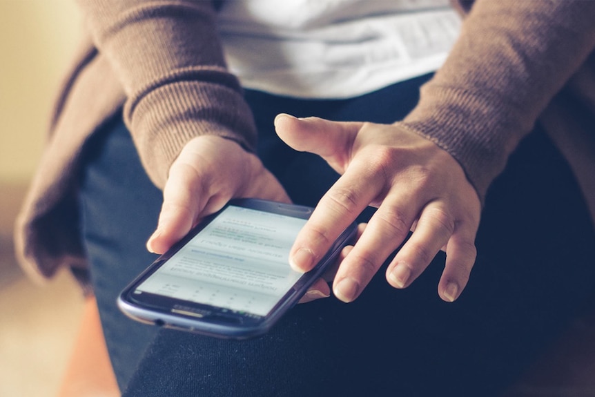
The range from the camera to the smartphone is 43.3 cm.
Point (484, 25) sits 53.8 cm from the camera.
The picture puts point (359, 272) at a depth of 41.1 cm.
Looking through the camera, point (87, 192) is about 62.9 cm away.
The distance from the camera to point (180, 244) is 45.1 cm.
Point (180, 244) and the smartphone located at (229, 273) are 3.6 cm apart.
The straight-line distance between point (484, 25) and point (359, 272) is 21.4 cm.
